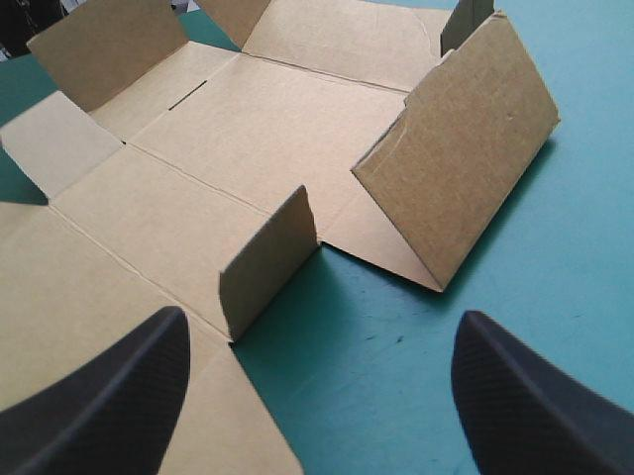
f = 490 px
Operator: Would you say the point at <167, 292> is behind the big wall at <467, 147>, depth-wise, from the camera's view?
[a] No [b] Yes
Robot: [b] Yes
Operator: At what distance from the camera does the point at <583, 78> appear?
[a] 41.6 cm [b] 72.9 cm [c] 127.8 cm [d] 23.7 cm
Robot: [a] 41.6 cm
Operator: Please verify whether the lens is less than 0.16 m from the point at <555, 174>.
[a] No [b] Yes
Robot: [a] No
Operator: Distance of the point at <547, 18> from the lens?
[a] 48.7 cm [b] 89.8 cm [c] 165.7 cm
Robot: [a] 48.7 cm
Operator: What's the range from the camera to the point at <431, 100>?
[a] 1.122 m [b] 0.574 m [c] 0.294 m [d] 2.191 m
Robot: [c] 0.294 m
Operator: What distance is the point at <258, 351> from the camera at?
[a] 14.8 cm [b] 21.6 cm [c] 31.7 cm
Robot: [c] 31.7 cm
